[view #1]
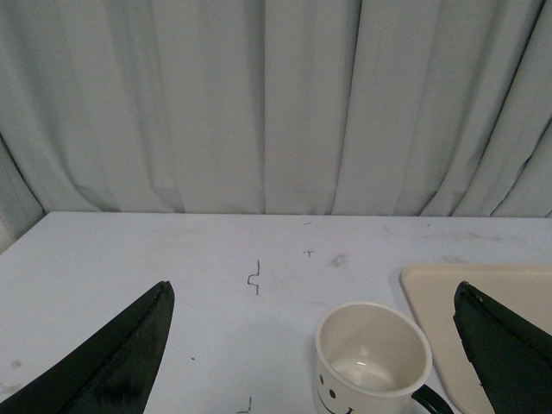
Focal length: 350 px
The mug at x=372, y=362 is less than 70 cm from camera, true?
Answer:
Yes.
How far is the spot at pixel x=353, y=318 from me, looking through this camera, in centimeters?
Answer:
Approximately 33.1 cm.
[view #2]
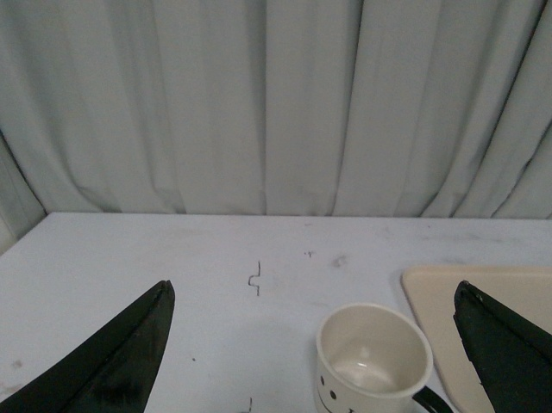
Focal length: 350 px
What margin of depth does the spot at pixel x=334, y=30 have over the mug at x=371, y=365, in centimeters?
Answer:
Approximately 6.3 cm.
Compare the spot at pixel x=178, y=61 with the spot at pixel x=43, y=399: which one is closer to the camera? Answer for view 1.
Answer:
The spot at pixel x=43, y=399.
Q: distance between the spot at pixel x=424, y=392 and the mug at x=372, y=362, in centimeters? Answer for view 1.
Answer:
Approximately 10.2 cm.
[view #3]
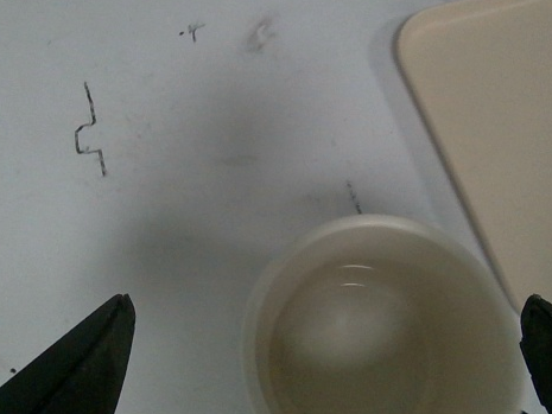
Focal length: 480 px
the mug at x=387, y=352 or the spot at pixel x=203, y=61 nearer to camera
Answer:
The mug at x=387, y=352.
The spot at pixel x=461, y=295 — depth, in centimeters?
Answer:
Approximately 18.4 cm.
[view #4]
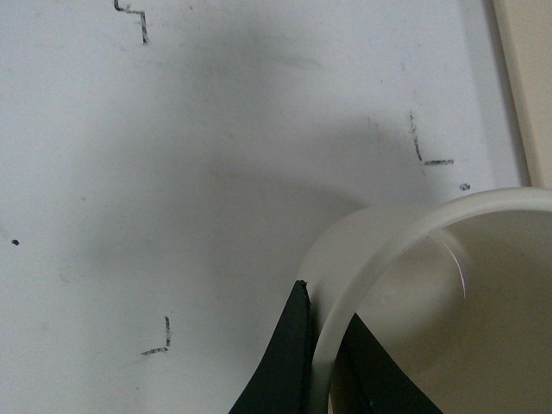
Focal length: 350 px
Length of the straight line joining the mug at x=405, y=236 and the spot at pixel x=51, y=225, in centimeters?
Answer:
Approximately 15.6 cm.
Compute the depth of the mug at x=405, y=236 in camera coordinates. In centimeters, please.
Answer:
Approximately 7.0 cm.
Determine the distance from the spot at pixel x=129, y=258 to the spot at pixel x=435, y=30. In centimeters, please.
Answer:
Approximately 20.2 cm.
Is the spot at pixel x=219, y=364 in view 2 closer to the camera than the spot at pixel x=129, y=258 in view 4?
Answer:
No.
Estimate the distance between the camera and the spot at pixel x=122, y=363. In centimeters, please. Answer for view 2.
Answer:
Approximately 7.3 cm.
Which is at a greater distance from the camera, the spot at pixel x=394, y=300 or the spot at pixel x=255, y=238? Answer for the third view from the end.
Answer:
The spot at pixel x=255, y=238.
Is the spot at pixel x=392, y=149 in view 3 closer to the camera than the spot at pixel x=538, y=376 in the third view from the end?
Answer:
No.
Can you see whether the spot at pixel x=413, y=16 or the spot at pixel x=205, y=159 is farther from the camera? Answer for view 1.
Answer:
The spot at pixel x=205, y=159.
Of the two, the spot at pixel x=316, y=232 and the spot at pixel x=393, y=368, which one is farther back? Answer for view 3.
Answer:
The spot at pixel x=393, y=368.
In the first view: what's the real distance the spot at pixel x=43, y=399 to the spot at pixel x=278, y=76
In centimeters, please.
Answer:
Approximately 45.2 cm.
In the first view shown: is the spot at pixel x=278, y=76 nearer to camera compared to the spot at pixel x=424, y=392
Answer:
No.
